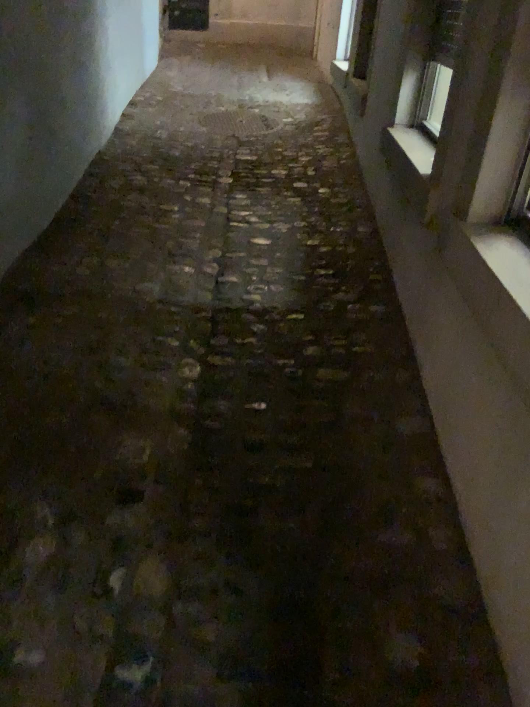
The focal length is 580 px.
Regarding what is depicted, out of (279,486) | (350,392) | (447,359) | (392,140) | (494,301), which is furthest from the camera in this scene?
(392,140)

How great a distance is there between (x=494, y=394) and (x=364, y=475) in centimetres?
46

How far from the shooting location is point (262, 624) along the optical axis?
1283 mm

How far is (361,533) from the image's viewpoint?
1491 millimetres

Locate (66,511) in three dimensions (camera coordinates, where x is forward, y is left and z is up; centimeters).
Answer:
(150, 51, -42)

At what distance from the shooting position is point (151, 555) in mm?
1415

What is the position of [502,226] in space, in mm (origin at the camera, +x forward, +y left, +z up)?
(1575, -642, 321)

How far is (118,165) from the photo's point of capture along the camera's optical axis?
145 inches

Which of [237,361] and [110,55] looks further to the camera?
[110,55]

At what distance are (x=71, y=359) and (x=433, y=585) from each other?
1.34m

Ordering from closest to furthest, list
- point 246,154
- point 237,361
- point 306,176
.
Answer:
point 237,361
point 306,176
point 246,154

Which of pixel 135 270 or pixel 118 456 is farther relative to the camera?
pixel 135 270

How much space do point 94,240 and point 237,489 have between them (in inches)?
65.0

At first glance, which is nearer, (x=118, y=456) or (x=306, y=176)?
(x=118, y=456)

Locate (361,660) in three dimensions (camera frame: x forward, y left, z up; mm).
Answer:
(1240, -207, -666)

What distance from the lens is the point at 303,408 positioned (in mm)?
1881

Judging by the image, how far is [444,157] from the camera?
1928 millimetres

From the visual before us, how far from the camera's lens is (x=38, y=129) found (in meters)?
2.64

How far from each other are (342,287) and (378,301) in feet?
0.59

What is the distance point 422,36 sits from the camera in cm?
240

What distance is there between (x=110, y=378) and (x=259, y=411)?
1.68ft

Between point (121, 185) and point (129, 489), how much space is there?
2302mm

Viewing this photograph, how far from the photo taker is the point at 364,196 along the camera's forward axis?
3.46 m
